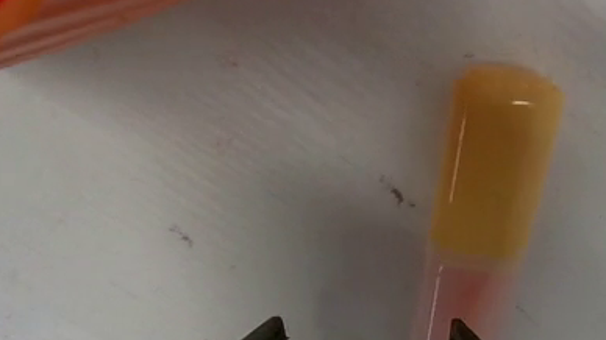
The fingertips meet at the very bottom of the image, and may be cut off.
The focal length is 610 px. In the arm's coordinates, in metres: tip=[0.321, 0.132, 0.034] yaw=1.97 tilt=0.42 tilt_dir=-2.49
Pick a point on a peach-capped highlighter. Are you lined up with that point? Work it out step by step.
Peach-capped highlighter: at (506, 106)
Spot straight below the gripper: (378, 284)
Offset right in the image: about 0.030 m
Offset up in the image: about 0.051 m
Image right, in the arm's axes = (cos(yaw), sin(yaw)) = (cos(1.97), sin(1.97)) = (-0.389, 0.921)
Image up, in the arm's axes = (-sin(yaw), cos(yaw)) = (-0.921, -0.389)
Move = offset right * image right + offset up * image up = 0.030 * (-0.389, 0.921) + 0.051 * (-0.921, -0.389) = (-0.059, 0.008) m
Target = tip + move = (0.321, 0.132) + (-0.059, 0.008) = (0.262, 0.140) m
Distance to move = sqrt((-0.059)^2 + 0.008^2) = 0.060 m
Lined up (within 0.02 m)? 0.060 >= 0.02, so no
